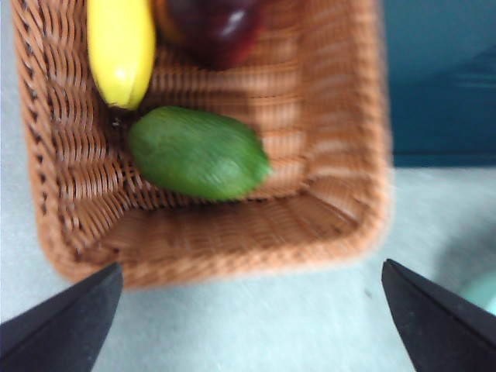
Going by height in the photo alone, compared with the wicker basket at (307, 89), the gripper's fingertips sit lower.
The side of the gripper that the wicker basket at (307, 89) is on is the right.
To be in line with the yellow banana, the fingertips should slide 2.9 inches to the left.
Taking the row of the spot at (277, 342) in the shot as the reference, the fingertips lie above it.
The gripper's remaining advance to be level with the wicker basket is 6.0 inches.
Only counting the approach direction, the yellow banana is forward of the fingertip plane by 4.2 inches.
